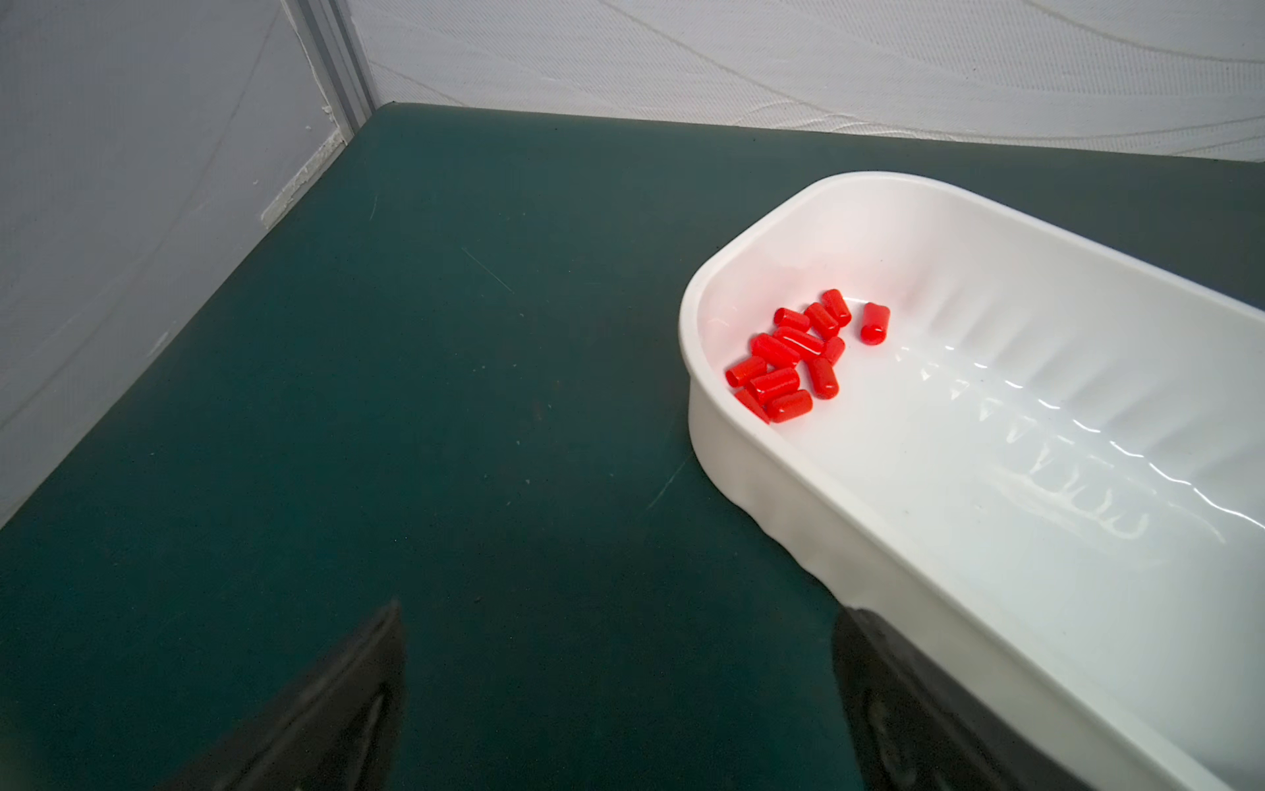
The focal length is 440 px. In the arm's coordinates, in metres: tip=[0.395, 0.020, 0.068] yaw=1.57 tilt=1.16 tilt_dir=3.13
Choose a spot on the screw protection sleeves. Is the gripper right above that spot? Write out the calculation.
Screw protection sleeves: pixel (794, 355)
Spot straight below the gripper: (625, 681)
Offset right in the picture ≈ 0.082 m
Offset up in the picture ≈ 0.124 m
Picture right, in the arm's axes = (cos(yaw), sin(yaw)) = (cos(1.57), sin(1.57)) = (0.001, 1.000)
Picture up, in the arm's axes = (-sin(yaw), cos(yaw)) = (-1.000, 0.001)
Move = offset right × picture right + offset up × picture up = 0.082 × (0.001, 1.000) + 0.124 × (-1.000, 0.001) = (-0.124, 0.082) m
Target = tip + move = (0.395, 0.020) + (-0.124, 0.082) = (0.271, 0.102) m
Distance to move = √((-0.124)² + 0.082²) = 0.149 m
Lined up (within 0.02 m)? 0.149 ≥ 0.02, so no
